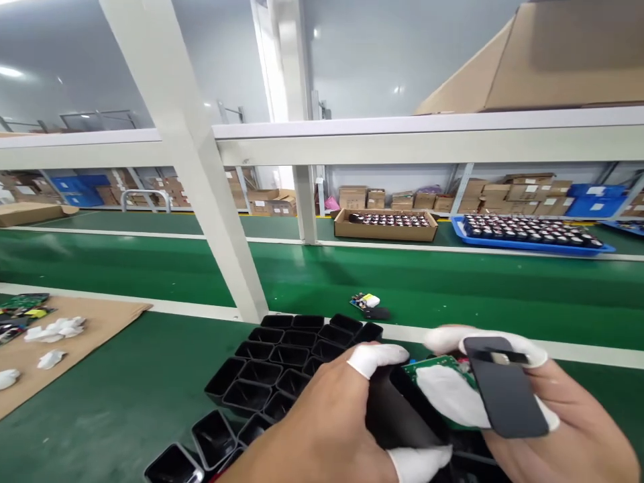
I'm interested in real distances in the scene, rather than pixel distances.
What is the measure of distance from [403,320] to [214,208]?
44.8cm

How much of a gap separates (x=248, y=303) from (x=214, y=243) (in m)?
0.174

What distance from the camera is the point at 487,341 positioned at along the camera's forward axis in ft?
0.392

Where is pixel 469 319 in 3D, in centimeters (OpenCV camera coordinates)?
(31.4, 21.8, 43.4)

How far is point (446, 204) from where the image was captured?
3.083m

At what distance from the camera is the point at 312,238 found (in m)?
0.823

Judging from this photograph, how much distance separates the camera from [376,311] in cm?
45.3

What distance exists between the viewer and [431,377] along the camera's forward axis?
140 mm

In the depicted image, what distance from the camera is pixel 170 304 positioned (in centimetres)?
52.3

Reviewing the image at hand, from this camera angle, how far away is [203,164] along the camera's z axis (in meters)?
0.255

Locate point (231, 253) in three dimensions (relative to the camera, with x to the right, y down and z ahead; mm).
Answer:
(-140, 25, 334)

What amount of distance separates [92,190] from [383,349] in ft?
19.429

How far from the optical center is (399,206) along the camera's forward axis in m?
3.011

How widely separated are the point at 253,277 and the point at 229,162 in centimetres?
24.9

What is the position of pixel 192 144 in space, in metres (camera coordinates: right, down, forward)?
(-0.144, -0.145, 0.240)

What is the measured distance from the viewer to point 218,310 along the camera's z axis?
0.492m
